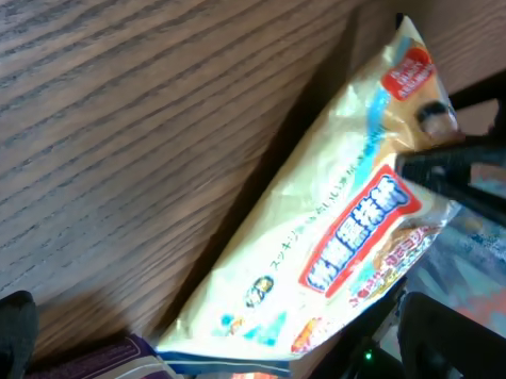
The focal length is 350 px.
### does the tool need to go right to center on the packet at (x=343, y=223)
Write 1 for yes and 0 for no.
1

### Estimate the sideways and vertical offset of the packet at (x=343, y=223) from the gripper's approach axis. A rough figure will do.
8 centimetres right and 3 centimetres down.

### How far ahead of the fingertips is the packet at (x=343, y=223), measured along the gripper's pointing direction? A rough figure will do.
10 centimetres forward.

